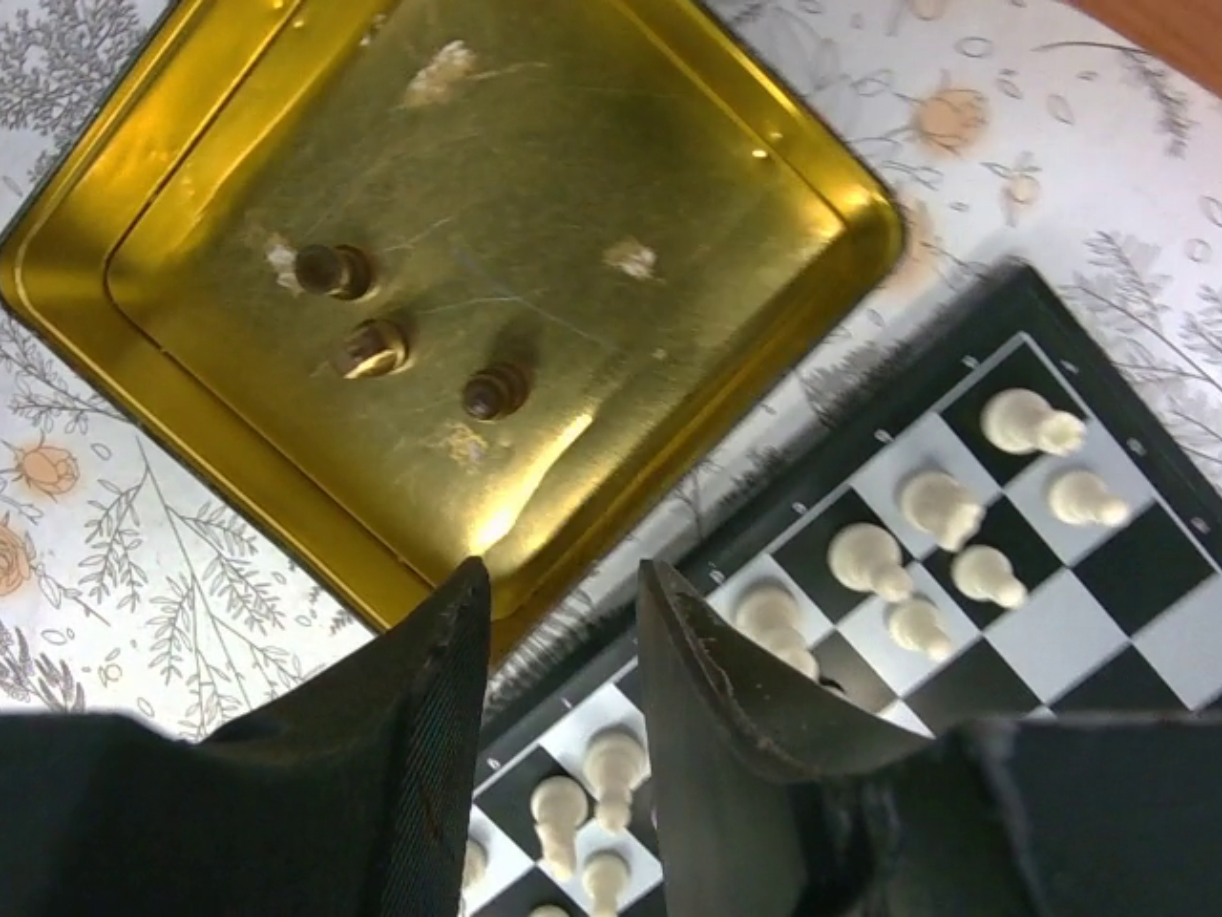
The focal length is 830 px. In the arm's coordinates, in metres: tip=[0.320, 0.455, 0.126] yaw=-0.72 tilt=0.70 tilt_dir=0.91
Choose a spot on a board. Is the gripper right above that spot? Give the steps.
Board: pixel (1165, 621)
Where the gripper would land: (587, 464)
Error right in the image ≈ 0.174 m
Error up in the image ≈ -0.047 m
Image right, in the arm's axes = (cos(yaw), sin(yaw)) = (cos(-0.72), sin(-0.72)) = (0.752, -0.659)
Image up, in the arm's axes = (-sin(yaw), cos(yaw)) = (0.659, 0.752)
Move = error right × image right + error up × image up = 0.174 × (0.752, -0.659) + (-0.047) × (0.659, 0.752) = (0.100, -0.150) m
Goal = tip + move = (0.320, 0.455) + (0.100, -0.150) = (0.420, 0.305) m
Distance to move = √(0.100² + (-0.150)²) = 0.180 m
Lined up (within 0.02 m)? 0.180 ≥ 0.02, so no
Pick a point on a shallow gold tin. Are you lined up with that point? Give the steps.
Shallow gold tin: pixel (613, 214)
Where the gripper would land: (587, 464)
Error right in the image ≈ 0.009 m
Error up in the image ≈ 0.075 m
Image right, in the arm's axes = (cos(yaw), sin(yaw)) = (cos(-0.72), sin(-0.72)) = (0.752, -0.659)
Image up, in the arm's axes = (-sin(yaw), cos(yaw)) = (0.659, 0.752)
Move = error right × image right + error up × image up = 0.009 × (0.752, -0.659) + 0.075 × (0.659, 0.752) = (0.056, 0.050) m
Goal = tip + move = (0.320, 0.455) + (0.056, 0.050) = (0.376, 0.505) m
Distance to move = √(0.056² + 0.050²) = 0.075 m
Lined up (within 0.02 m)? 0.075 ≥ 0.02, so no
